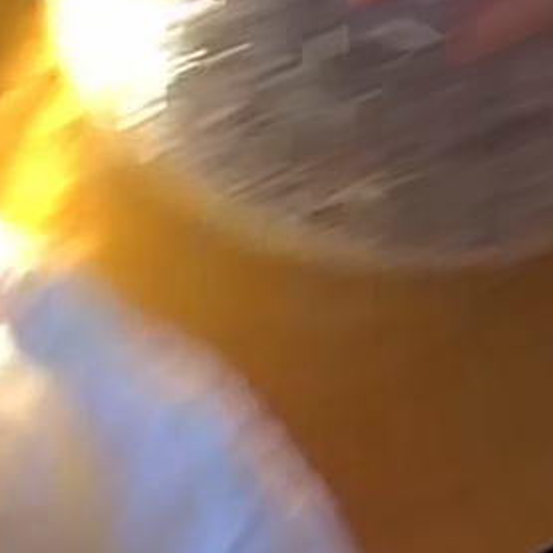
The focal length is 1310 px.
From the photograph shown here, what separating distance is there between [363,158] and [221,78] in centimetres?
5.8

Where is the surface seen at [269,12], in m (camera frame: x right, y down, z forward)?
(-0.002, -0.098, 0.484)

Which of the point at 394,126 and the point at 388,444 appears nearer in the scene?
the point at 388,444

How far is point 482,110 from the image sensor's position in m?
0.47

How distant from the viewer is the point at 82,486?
0.37 metres

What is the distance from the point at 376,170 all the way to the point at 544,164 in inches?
2.23

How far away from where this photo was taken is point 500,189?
459 millimetres

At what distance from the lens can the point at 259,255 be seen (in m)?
0.42

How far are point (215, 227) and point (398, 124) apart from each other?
82mm

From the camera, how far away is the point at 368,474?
417 millimetres

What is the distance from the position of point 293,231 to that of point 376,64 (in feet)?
0.26

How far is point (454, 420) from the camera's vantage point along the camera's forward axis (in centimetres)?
43.1

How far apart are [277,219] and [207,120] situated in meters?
0.04

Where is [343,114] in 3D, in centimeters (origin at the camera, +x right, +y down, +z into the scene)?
(2.4, -5.8, 47.1)

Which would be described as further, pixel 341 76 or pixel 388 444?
pixel 341 76

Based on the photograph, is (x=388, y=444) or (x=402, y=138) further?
(x=402, y=138)

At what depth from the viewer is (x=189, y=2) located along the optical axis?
483 mm

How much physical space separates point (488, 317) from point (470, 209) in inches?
1.63

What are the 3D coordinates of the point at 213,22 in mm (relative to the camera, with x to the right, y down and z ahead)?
(-23, -94, 479)

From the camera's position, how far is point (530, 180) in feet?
1.51

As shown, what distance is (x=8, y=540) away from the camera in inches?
14.59
